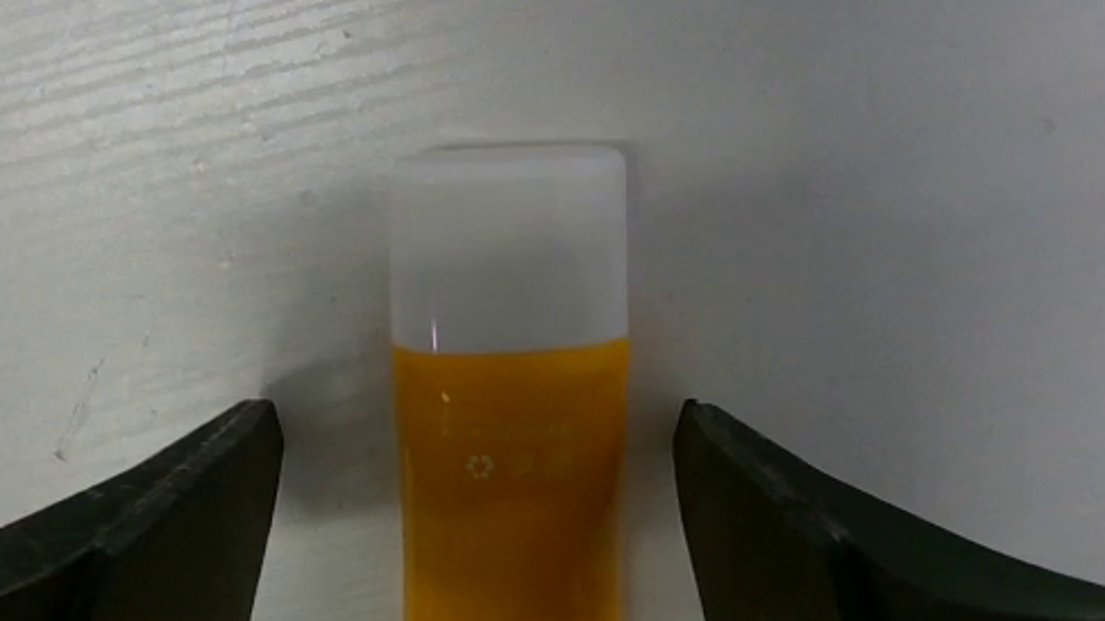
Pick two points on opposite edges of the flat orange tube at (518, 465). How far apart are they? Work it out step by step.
Actual span: about 3.4 cm
Opposite edges: (400, 465), (622, 465)
Span in pixels = 622 - 400 = 222 px
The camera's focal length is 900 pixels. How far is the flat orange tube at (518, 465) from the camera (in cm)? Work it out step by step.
Depth = focal length * actual span / span in pixels = 900 * 3.4 / 222 = 13.8 cm
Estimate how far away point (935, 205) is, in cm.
13.9
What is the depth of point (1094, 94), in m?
0.13
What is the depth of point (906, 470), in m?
0.15
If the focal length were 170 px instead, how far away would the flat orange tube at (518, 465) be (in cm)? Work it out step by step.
Depth = focal length * actual span / span in pixels = 170 * 3.4 / 222 = 2.6 cm
